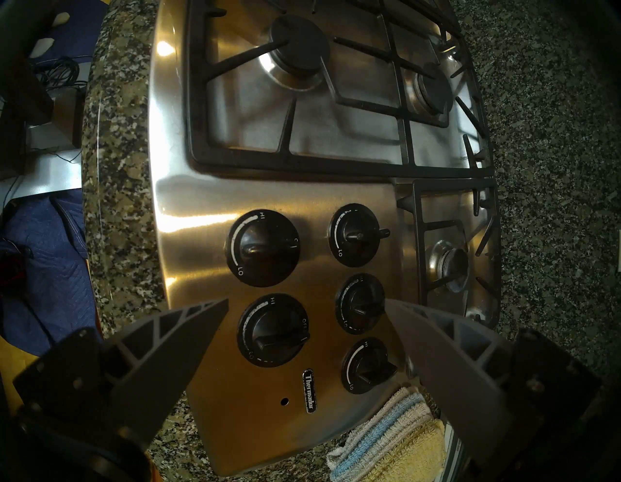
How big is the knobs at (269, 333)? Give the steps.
Real span ~ 6.8 cm
Endpoints: (246, 358), (299, 302)
Span in the image = sqrt((299 - 246)**2 + (358 - 302)**2) = 77 px
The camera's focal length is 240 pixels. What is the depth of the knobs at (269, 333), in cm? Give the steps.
Depth = focal length * real span / span in the image = 240 * 6.8 / 77 = 21.2 cm
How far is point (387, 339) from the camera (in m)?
0.280
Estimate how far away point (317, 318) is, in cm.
23.4
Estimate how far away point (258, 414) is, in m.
0.207
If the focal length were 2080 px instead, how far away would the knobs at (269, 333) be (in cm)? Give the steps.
Depth = focal length * real span / span in the image = 2080 * 6.8 / 77 = 183.7 cm
